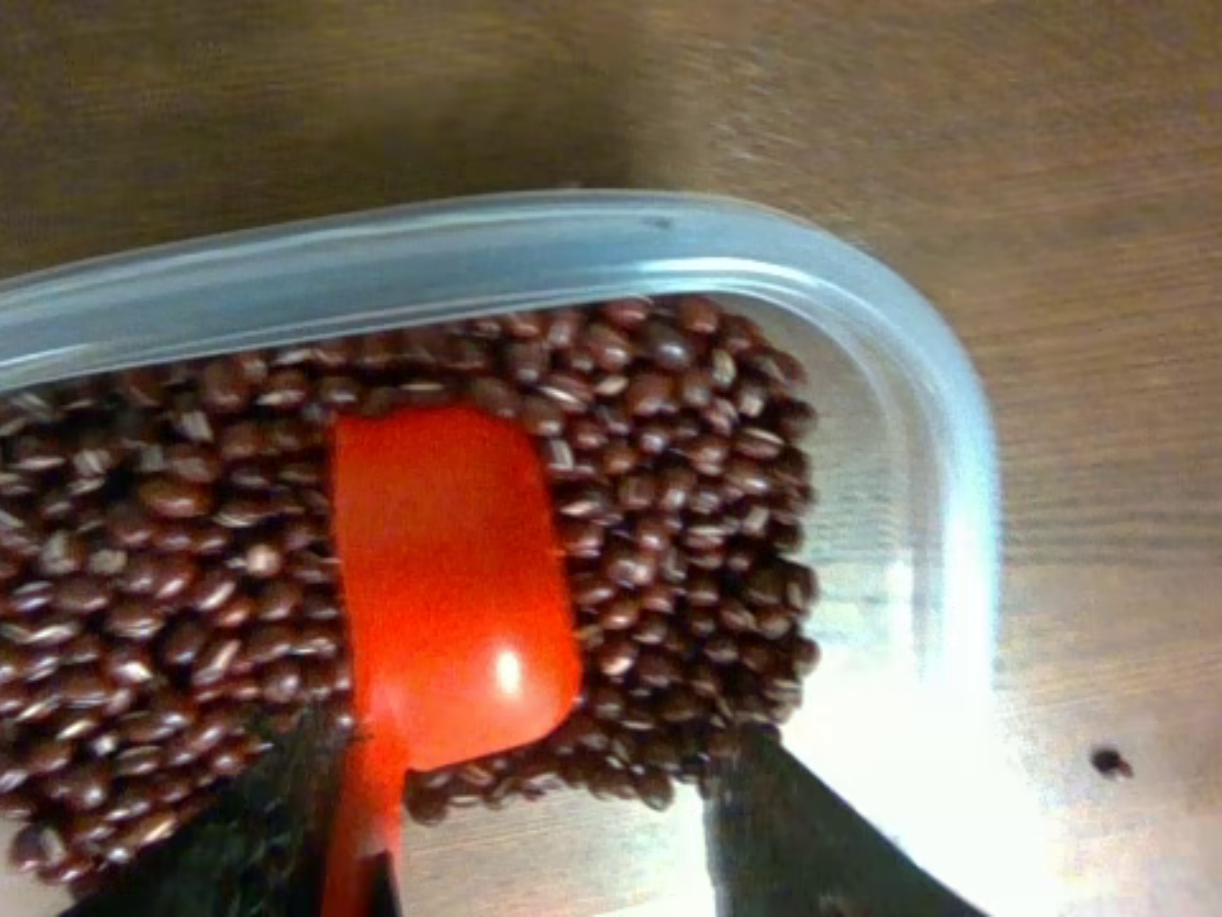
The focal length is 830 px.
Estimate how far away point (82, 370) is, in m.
0.095
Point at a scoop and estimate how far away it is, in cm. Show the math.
Pixel: (441, 508)
Endpoints: (353, 661), (577, 665)
Size in the image = sqrt((577 - 353)**2 + (665 - 661)**2) = 224 px
Physical size ~ 3.1 cm
Depth = focal length * physical size / size in the image = 830 * 3.1 / 224 = 11.5 cm
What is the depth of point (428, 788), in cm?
14.3
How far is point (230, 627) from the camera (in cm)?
12.5
